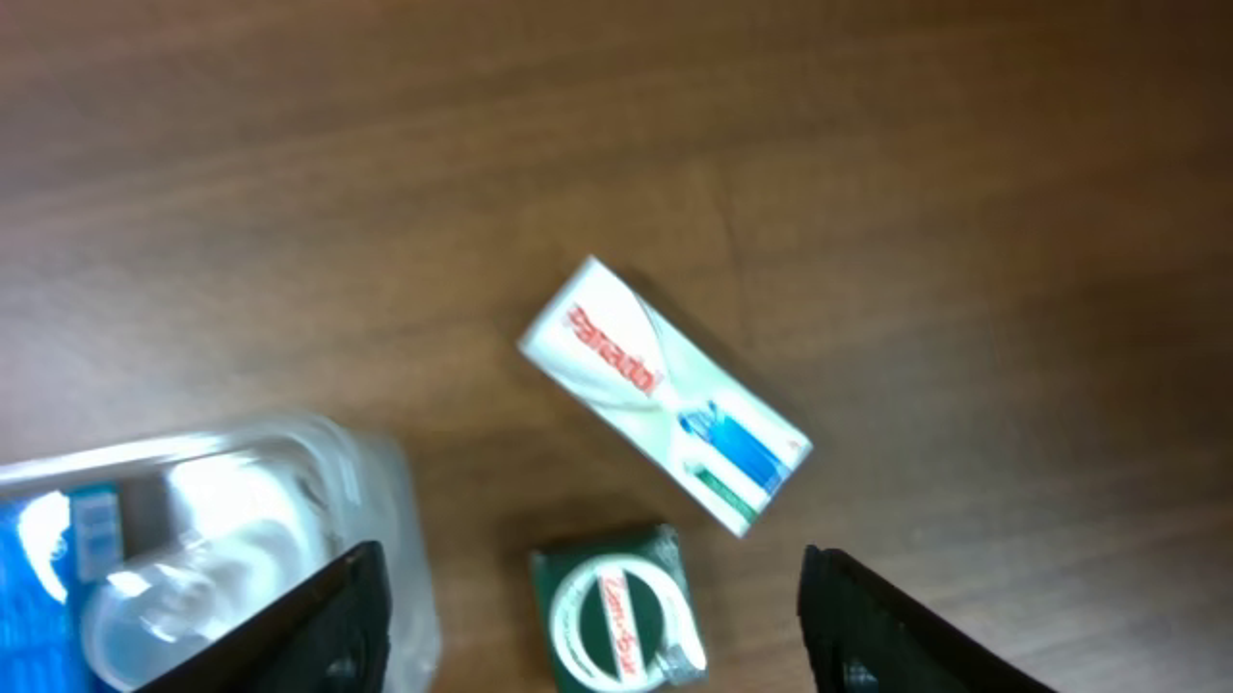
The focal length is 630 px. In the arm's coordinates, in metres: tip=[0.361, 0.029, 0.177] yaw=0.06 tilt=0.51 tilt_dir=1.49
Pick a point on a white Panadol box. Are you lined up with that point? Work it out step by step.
White Panadol box: pixel (602, 343)
Spot straight below the gripper: (580, 453)
Error right in the image ≈ 0.008 m
Error up in the image ≈ 0.048 m
Image right, in the arm's axes = (cos(yaw), sin(yaw)) = (cos(0.06), sin(0.06)) = (0.998, 0.060)
Image up, in the arm's axes = (-sin(yaw), cos(yaw)) = (-0.060, 0.998)
Move = error right × image right + error up × image up = 0.008 × (0.998, 0.060) + 0.048 × (-0.060, 0.998) = (0.005, 0.048) m
Target = tip + move = (0.361, 0.029) + (0.005, 0.048) = (0.366, 0.077) m
Length of the move = √(0.005² + 0.048²) = 0.048 m
Lined up (within 0.02 m)? 0.048 ≥ 0.02, so no
